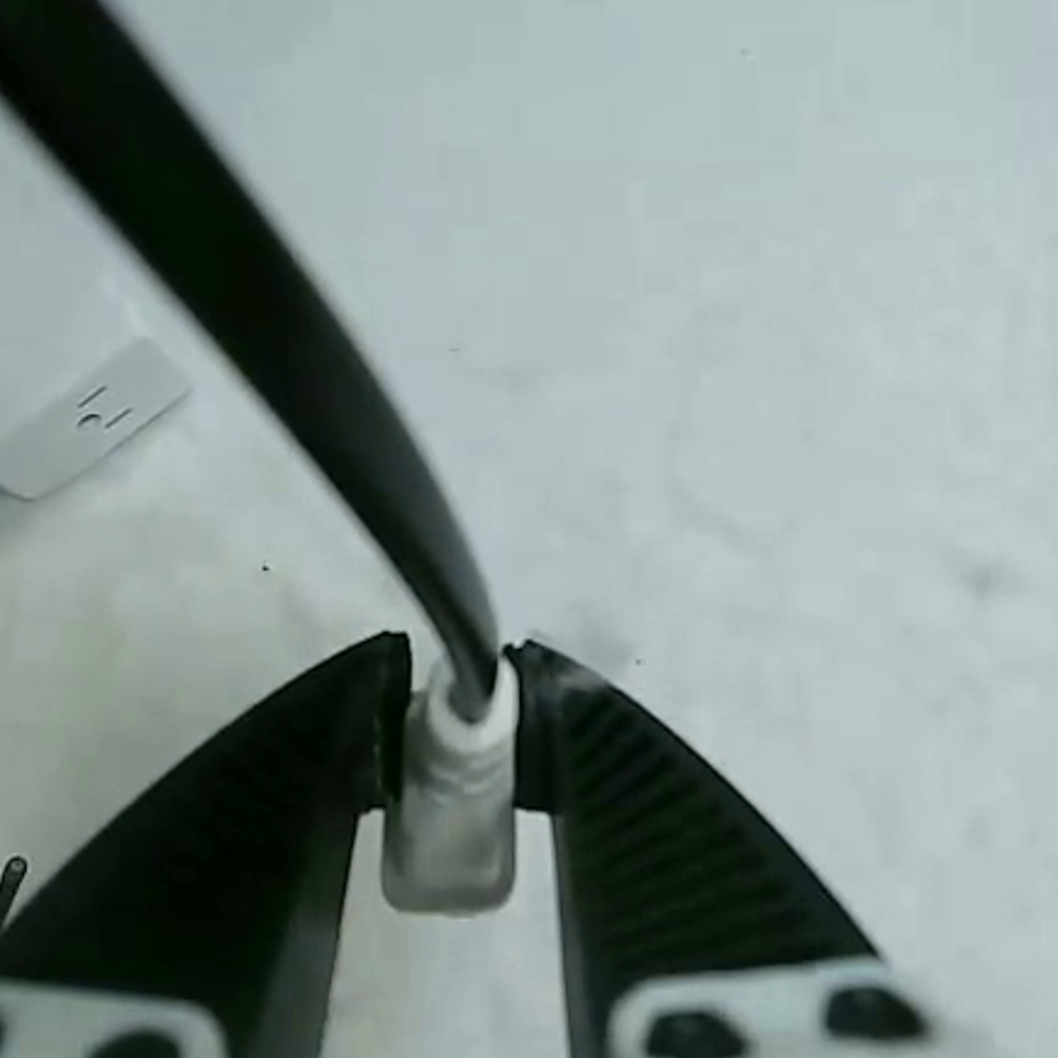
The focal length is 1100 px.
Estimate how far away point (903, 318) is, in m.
0.234
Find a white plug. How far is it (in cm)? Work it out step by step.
Location: (447, 825)
Edges: (404, 785), (514, 786)
Span in pixels = √((514 − 404)² + (786 − 785)²) = 110 px
True span ≈ 1.2 cm
Distance from the camera = focal length × true span ÷ span in pixels = 1100 × 1.2 ÷ 110 = 12.0 cm
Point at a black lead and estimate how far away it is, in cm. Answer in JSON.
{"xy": [196, 240], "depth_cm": 6.0}
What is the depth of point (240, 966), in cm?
8.3
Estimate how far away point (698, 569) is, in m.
0.218
